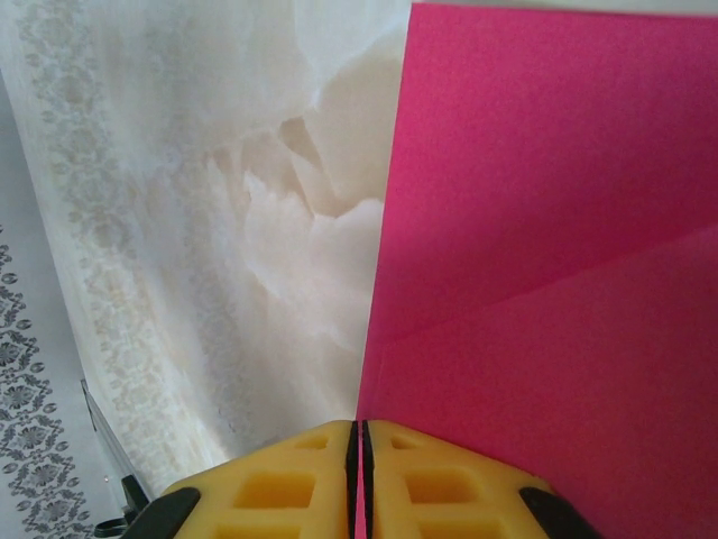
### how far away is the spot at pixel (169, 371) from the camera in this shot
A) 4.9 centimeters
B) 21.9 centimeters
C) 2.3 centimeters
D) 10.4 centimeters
B

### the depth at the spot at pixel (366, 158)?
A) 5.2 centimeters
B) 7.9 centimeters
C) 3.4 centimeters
B

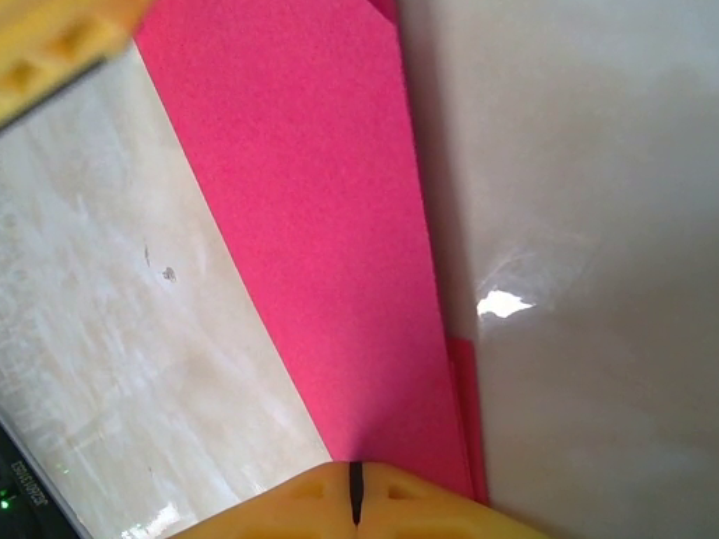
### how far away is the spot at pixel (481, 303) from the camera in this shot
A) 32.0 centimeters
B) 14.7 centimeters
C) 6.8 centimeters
C

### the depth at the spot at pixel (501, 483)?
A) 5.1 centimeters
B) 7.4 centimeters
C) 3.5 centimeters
B

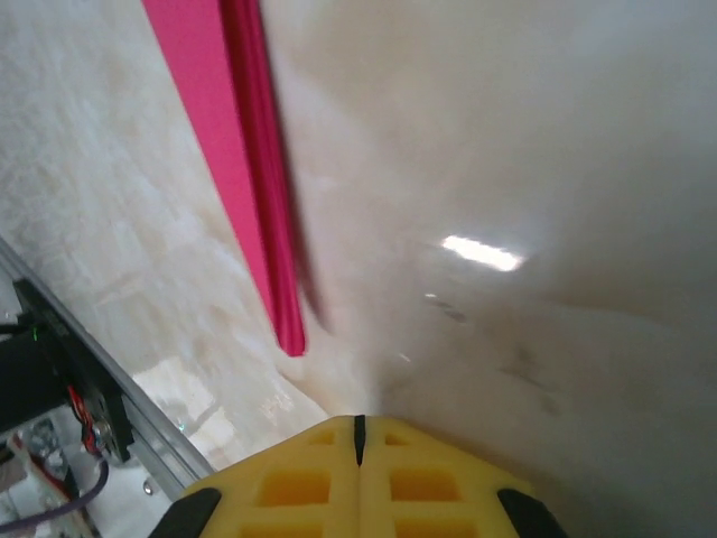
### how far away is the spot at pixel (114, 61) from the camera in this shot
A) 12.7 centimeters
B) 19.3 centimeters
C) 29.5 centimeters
A

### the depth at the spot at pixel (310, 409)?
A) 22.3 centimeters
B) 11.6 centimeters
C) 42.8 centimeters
B

